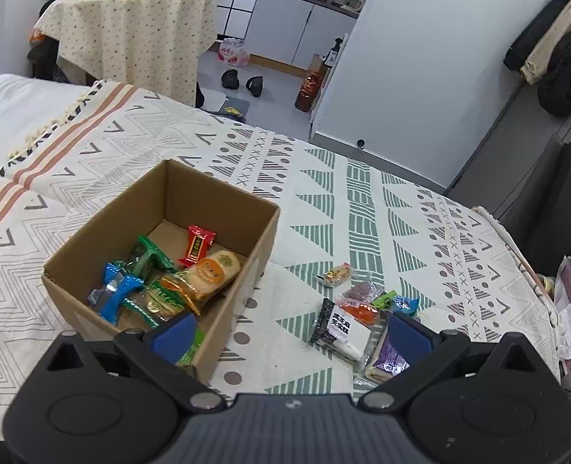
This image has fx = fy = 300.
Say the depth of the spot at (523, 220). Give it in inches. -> Approx. 25 inches.
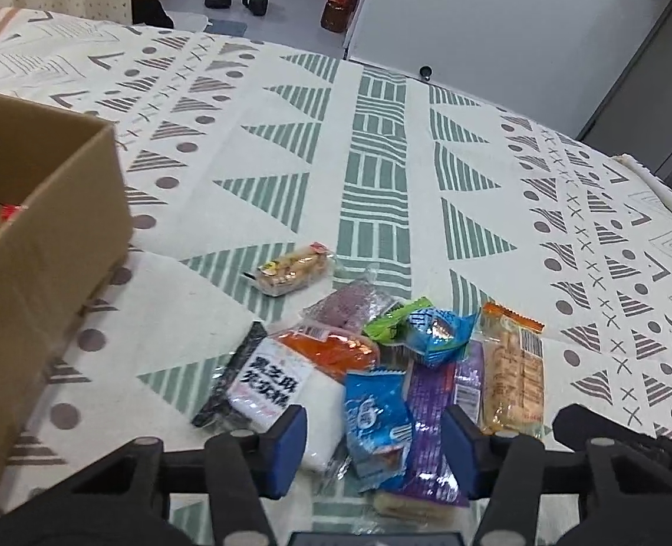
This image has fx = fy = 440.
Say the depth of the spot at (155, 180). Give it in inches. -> Approx. 12 inches.
